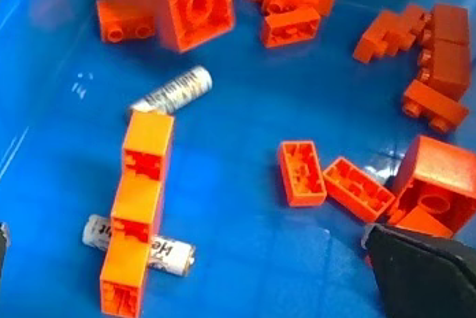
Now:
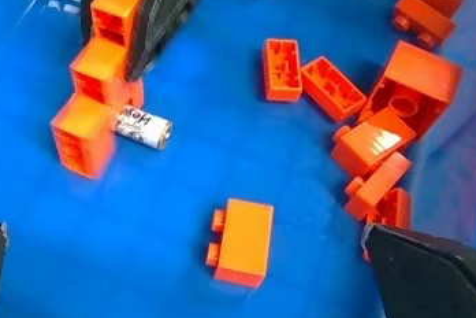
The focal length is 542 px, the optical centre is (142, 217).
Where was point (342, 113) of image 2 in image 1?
[373, 214]
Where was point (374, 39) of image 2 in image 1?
[387, 129]
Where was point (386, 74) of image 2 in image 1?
[414, 175]
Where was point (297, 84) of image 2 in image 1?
[320, 188]
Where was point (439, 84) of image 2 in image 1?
[469, 178]
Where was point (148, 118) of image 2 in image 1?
[169, 247]
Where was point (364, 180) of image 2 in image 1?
hidden
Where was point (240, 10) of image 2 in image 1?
[246, 112]
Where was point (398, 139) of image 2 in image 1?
hidden
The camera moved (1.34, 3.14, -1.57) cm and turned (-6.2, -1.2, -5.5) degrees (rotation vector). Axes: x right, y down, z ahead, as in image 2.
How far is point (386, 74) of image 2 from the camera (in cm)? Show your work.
In image 1: (414, 175)
Lens distortion: small
Corrected for the turn = (414, 175) rotated by (6.2, 1.2, 5.5) degrees = (437, 142)
Shift in y = 142 - 74 = 68 px
Pixels from centre = 142 - 217 = -75 px
Depth = (focal length * move down - pixels from centre * move ahead) / shift = (542 * 3.14 - (-75) * (-1.57)) / 68 = (1701.88 - 117.75) / 68 = 1584.13 / 68 = 23.3 cm
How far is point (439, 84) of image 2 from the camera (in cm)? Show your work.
In image 1: (469, 178)
Lens distortion: too large to triangulate
Estimated depth ≈ 22.6 cm
